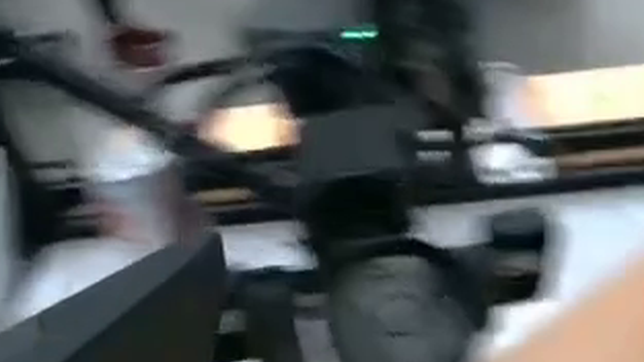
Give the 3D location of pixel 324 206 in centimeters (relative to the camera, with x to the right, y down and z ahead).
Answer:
(0.2, 1.1, 28.6)

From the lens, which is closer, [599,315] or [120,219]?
[599,315]

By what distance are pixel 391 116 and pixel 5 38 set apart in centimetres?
34.9

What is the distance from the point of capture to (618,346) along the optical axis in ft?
1.26

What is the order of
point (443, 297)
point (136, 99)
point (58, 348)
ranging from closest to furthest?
point (58, 348) < point (443, 297) < point (136, 99)

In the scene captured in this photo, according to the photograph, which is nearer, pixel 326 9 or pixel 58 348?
pixel 58 348

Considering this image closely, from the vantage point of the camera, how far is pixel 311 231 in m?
0.30

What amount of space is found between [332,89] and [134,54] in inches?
85.15

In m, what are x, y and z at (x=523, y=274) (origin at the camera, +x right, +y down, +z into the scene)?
(0.098, 0.045, 0.315)

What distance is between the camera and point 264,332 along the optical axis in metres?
0.29

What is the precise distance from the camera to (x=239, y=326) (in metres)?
0.30

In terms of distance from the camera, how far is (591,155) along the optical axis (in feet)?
1.88

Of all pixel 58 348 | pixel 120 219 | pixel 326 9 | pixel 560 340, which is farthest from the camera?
pixel 120 219

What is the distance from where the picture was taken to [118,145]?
49.8 cm

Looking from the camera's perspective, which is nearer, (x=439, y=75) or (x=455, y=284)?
(x=455, y=284)

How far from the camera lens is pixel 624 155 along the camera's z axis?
0.56 metres

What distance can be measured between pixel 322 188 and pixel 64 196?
1.355 feet

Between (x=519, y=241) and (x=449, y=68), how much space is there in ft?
0.61

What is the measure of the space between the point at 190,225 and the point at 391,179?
27.3 centimetres

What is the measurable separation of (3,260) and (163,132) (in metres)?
0.17

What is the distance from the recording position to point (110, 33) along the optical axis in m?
2.33

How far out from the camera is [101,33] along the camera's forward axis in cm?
239.7

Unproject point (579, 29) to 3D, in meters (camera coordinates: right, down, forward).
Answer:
(0.959, -0.564, 2.362)
